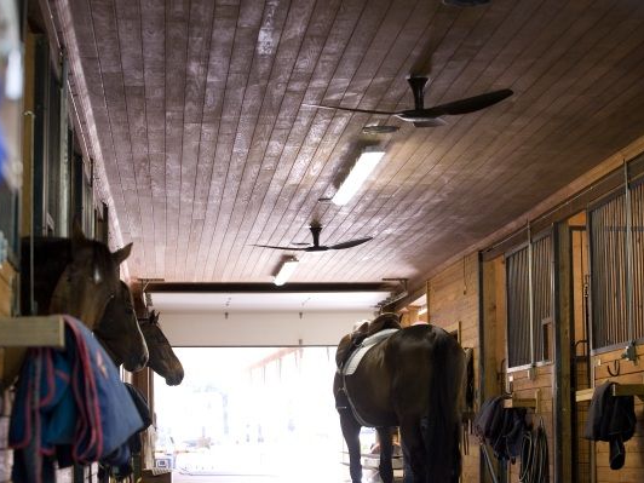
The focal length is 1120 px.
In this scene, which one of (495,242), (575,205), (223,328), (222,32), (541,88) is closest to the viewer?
(222,32)

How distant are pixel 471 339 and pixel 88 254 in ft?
29.7

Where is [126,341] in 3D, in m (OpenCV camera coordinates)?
(-0.87, 0.45, 5.02)

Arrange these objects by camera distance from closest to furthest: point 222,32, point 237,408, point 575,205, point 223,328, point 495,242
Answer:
1. point 222,32
2. point 575,205
3. point 495,242
4. point 223,328
5. point 237,408

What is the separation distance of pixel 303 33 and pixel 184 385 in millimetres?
26274

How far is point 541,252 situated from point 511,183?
1.04 meters

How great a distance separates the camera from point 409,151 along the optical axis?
8.23m

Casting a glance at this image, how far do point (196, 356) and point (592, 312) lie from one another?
2511 cm

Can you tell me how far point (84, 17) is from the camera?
541 cm

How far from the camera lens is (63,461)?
10.5 feet

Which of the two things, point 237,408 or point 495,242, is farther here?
point 237,408

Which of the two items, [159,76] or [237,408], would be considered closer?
[159,76]

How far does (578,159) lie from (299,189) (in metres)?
2.39

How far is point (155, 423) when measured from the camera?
17.7 metres

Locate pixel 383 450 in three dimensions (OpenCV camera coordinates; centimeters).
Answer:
(51, 174, 932)

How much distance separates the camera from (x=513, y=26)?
5620 millimetres

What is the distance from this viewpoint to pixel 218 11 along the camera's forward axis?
533 cm

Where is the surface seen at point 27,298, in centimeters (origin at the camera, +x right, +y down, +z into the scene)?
(-103, 20, 392)

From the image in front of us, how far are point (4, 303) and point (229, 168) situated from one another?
526 cm

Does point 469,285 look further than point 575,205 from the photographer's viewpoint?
Yes

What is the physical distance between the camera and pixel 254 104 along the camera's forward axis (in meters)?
6.94

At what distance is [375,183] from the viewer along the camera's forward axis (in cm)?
934

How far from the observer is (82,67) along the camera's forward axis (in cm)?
614
